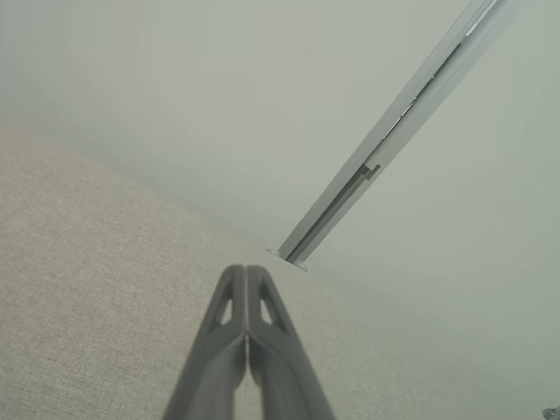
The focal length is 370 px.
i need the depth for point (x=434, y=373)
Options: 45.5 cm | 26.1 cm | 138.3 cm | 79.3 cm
45.5 cm
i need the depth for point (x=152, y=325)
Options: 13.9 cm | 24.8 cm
24.8 cm
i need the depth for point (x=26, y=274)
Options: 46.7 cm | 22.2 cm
22.2 cm
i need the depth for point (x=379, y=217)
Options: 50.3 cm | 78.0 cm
78.0 cm
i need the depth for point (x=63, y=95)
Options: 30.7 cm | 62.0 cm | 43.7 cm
62.0 cm
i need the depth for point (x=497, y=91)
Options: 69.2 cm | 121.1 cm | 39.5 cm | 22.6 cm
69.2 cm
